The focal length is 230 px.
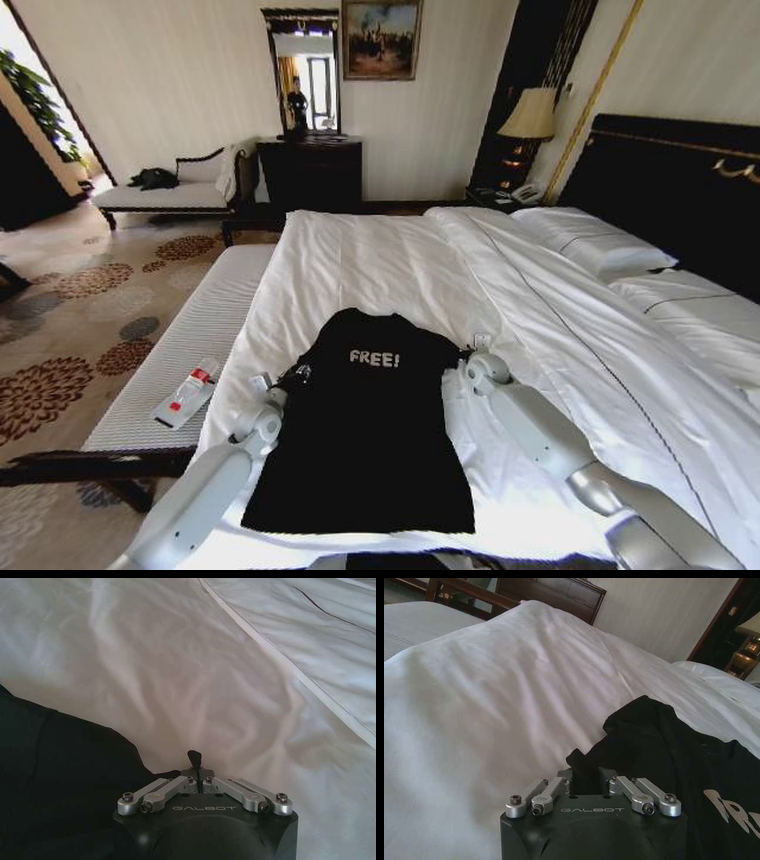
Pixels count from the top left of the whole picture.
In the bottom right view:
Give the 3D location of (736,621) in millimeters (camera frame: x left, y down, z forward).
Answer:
(-2117, -1315, 2988)

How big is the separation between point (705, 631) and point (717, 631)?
0.164 meters

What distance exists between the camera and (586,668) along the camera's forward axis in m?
0.548

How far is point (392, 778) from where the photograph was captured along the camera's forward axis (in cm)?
14.2

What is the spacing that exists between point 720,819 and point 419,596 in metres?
3.507

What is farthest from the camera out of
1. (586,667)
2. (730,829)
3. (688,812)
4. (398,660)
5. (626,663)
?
(626,663)

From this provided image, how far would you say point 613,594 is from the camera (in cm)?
299.3

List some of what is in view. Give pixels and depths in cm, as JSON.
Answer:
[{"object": "T-shirt", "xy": [660, 749], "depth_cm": 28.3}]

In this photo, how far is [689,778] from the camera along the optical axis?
250 mm

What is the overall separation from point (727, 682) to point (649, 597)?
7.720 feet

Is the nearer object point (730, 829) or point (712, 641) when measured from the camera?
point (730, 829)

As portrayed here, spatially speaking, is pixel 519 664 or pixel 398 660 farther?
pixel 519 664

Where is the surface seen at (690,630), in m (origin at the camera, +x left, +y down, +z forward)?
(-1.647, -1.291, 3.236)

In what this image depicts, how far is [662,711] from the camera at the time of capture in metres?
0.398

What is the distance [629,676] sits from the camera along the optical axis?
0.621 m

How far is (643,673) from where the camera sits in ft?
2.452

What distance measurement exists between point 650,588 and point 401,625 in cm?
303.8

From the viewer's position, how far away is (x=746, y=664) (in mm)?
2103
